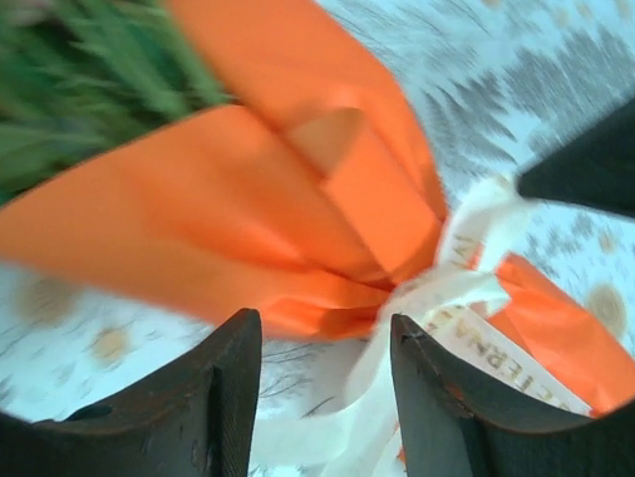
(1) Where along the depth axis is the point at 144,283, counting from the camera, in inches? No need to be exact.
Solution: The depth is 9 inches.
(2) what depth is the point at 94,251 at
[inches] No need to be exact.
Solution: Somewhere near 8 inches.
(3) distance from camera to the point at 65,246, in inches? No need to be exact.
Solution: Around 8 inches.
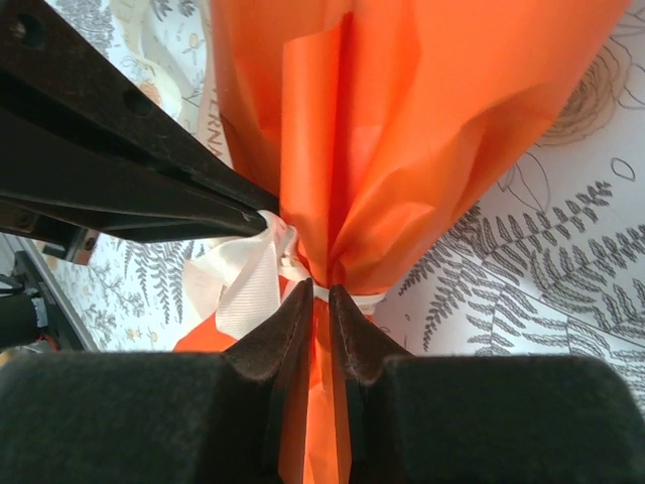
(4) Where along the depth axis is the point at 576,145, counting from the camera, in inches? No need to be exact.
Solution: The depth is 6 inches.
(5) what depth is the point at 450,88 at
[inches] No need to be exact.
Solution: Somewhere near 4 inches.
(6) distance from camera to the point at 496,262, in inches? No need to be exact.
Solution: Around 6 inches.
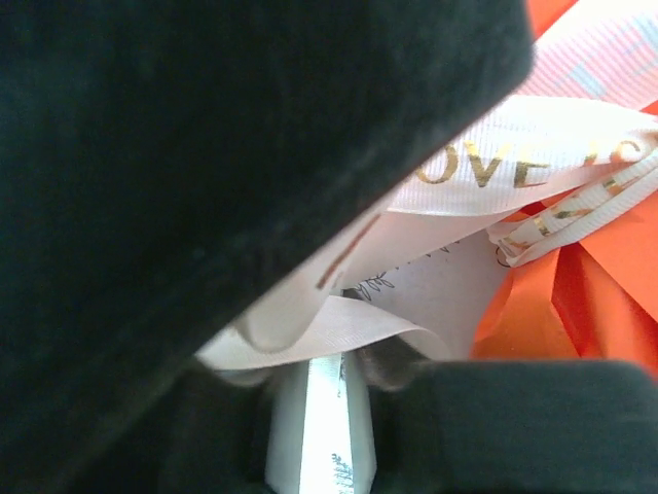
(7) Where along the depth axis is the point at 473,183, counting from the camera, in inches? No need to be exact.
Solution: The depth is 3 inches.
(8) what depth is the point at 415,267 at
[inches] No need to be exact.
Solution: Somewhere near 6 inches.
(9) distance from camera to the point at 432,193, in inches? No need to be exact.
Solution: Around 3 inches.
